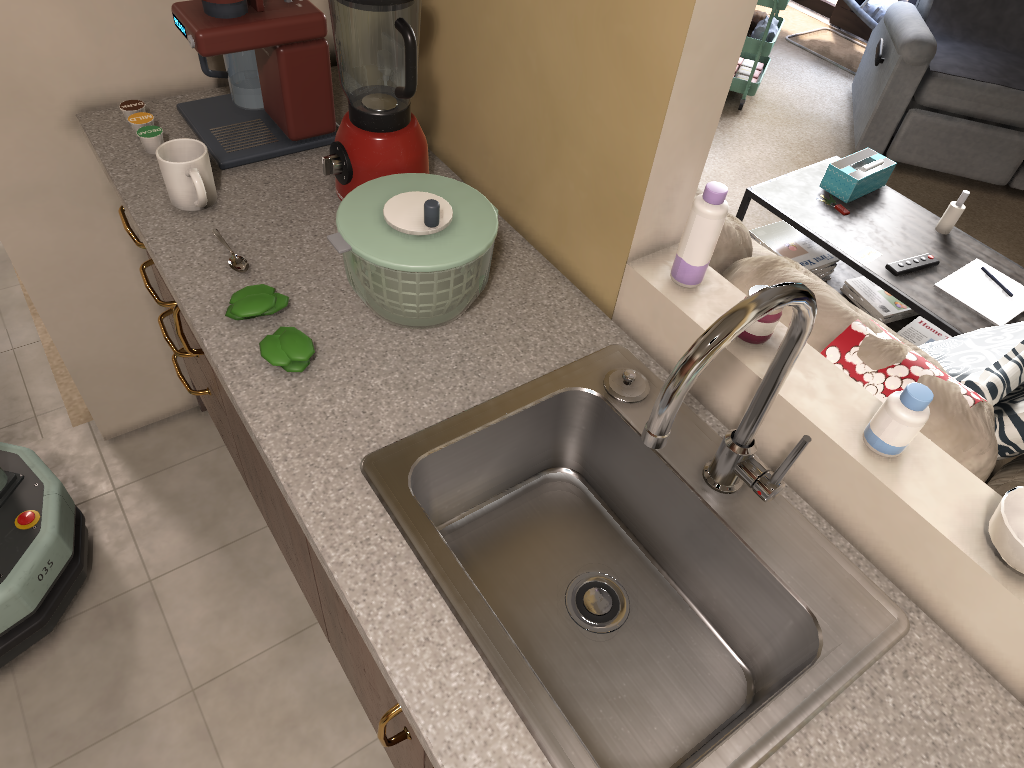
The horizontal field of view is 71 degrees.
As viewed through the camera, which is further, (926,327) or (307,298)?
(926,327)

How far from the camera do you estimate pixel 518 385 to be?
1035 mm

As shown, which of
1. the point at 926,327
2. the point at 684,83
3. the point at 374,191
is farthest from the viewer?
the point at 926,327

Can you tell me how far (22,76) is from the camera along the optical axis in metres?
1.331

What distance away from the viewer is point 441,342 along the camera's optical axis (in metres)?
1.080

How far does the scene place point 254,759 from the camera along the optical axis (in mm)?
1493

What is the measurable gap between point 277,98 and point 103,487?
45.68 inches

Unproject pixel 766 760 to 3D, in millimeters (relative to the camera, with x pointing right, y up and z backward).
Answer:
(255, -377, -722)

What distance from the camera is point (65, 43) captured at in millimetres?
1336

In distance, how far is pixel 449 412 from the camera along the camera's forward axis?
3.245 feet

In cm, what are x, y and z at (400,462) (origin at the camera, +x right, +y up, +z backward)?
(-14.3, -10.0, -92.2)

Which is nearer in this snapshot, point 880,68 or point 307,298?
point 307,298

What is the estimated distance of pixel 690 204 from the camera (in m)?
1.068

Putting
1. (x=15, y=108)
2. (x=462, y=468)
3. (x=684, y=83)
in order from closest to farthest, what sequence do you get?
(x=684, y=83) < (x=462, y=468) < (x=15, y=108)

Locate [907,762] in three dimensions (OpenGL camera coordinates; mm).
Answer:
(402, -385, -733)

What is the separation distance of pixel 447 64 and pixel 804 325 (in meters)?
0.850

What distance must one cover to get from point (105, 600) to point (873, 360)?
1708 millimetres

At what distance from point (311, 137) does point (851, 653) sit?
1242 mm

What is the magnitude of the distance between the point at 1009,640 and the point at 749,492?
31.0 cm

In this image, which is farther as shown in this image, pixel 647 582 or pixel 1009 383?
pixel 1009 383

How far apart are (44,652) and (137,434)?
2.020 feet

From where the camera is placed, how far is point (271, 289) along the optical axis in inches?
43.07

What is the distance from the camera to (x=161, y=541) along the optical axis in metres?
1.803
